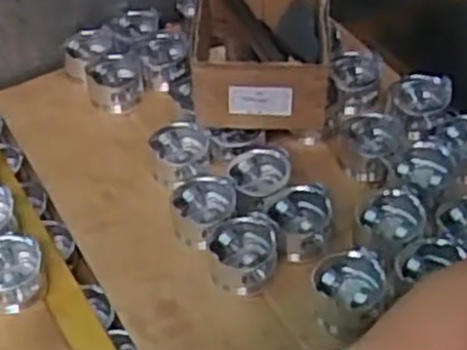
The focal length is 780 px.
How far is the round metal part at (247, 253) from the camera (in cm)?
83.1
